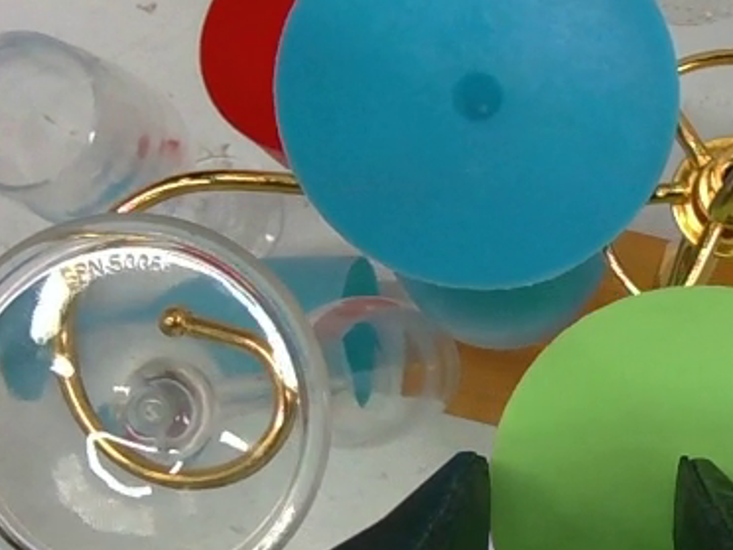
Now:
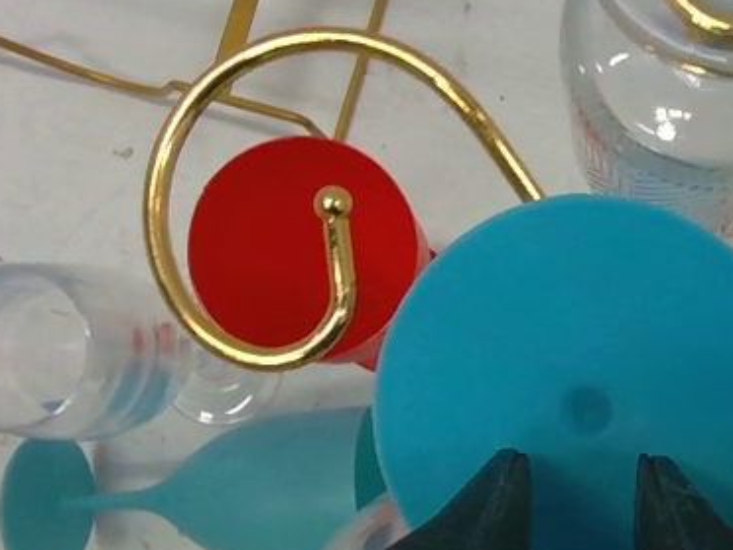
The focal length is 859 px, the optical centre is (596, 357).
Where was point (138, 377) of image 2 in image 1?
[136, 177]
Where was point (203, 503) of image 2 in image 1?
hidden
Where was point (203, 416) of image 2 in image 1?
hidden
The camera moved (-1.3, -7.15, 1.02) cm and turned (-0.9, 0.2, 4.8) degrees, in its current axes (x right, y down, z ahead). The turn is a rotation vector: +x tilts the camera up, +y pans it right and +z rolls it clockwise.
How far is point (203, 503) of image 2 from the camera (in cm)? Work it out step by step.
Match in image 1: hidden, so can't triangulate
Estimated depth ≈ 40.7 cm
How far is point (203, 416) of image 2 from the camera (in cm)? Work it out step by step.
Match in image 1: hidden, so can't triangulate
Estimated depth ≈ 46.6 cm
